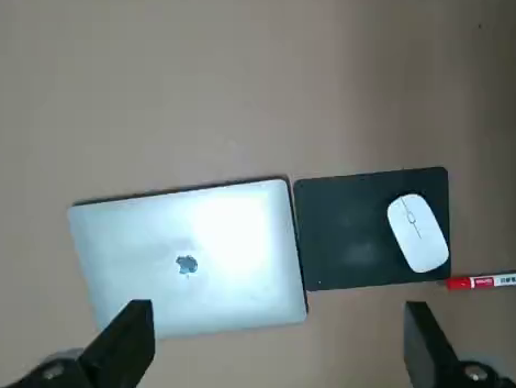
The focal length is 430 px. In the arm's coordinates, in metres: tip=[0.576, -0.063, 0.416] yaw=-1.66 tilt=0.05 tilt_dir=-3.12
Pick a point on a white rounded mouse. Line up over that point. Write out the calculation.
White rounded mouse: pixel (418, 234)
Where the gripper would land: (302, 151)
Gap right in the image ≈ 0.153 m
Gap up in the image ≈ -0.108 m
Image right, in the arm's axes = (cos(yaw), sin(yaw)) = (cos(-1.66), sin(-1.66)) = (-0.089, -0.996)
Image up, in the arm's axes = (-sin(yaw), cos(yaw)) = (0.996, -0.089)
Move = gap right × image right + gap up × image up = 0.153 × (-0.089, -0.996) + (-0.108) × (0.996, -0.089) = (-0.121, -0.143) m
New position = tip + move = (0.576, -0.063) + (-0.121, -0.143) = (0.455, -0.206) m
Length of the move = √((-0.121)² + (-0.143)²) = 0.187 m
Already lined up (within 0.02 m)? 0.187 ≥ 0.02, so no
